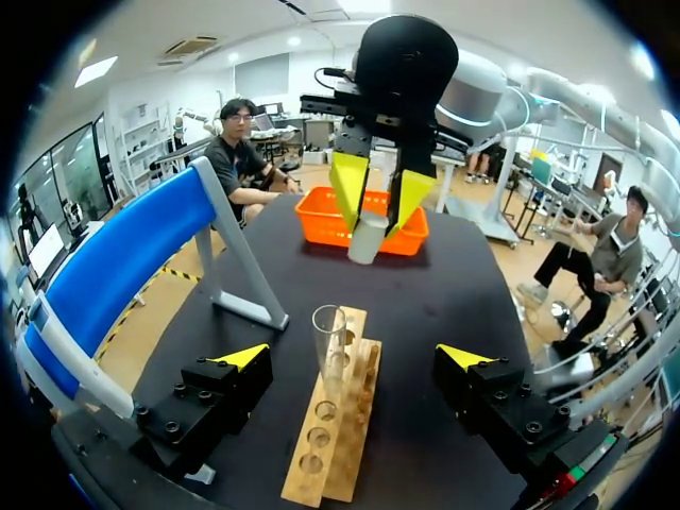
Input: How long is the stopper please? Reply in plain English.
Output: From one end to the other, the stopper is roughly 2.9 centimeters.
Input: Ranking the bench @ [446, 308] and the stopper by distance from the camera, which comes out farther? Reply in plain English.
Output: Between the bench and the stopper, the one lying at greater depth is the bench.
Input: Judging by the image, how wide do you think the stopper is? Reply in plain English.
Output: The width across the stopper works out to 1.6 centimeters.
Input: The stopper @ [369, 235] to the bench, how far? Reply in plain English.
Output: Between the stopper and the bench, the distance is 34.5 centimeters.
